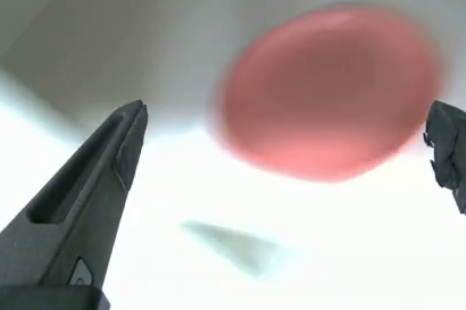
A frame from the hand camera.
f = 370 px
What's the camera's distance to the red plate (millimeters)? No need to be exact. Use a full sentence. The distance from the camera to the red plate comes out to 277 millimetres.
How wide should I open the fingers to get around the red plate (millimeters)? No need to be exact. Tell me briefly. Width-wise, the red plate comes in at 166 millimetres.
